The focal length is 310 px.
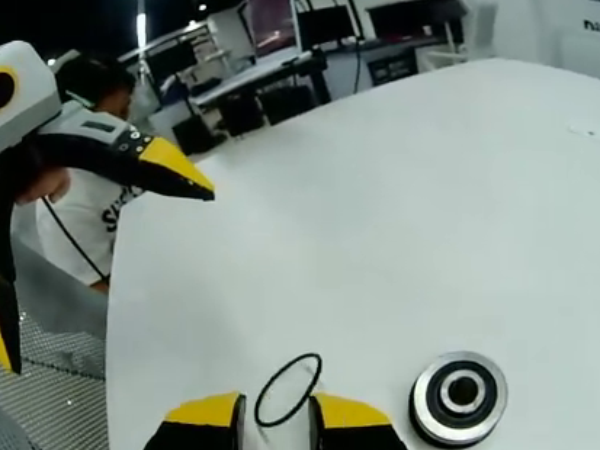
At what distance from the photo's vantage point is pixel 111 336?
0.681ft

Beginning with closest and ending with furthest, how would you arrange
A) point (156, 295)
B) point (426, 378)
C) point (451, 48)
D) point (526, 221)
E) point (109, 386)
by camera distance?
point (426, 378) → point (109, 386) → point (526, 221) → point (156, 295) → point (451, 48)

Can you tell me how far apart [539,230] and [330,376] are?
179 mm

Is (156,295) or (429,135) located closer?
(156,295)

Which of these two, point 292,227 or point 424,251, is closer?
point 424,251

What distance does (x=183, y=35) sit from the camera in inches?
158.89

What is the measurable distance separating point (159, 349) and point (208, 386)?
0.057 m

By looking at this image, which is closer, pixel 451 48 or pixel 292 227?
pixel 292 227

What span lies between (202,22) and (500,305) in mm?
5415

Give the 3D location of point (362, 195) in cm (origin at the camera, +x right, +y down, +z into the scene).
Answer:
(5.7, -2.7, 27.5)

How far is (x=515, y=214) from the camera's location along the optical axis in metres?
0.195

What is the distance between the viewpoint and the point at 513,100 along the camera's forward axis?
15.58 inches

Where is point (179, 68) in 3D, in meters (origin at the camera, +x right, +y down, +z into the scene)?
(-1.323, -1.791, 2.962)

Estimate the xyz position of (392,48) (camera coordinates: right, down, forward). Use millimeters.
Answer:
(646, -1196, 1770)

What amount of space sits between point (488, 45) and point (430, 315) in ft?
6.845

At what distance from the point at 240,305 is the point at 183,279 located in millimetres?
74

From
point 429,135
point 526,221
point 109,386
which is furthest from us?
point 429,135

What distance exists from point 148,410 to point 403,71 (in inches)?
89.24

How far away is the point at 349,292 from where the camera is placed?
0.186m

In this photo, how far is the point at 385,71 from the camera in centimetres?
186.7

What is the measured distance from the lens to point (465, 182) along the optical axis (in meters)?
0.246

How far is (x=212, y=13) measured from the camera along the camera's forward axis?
3.976 m

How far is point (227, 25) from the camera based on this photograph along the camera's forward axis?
415.2cm
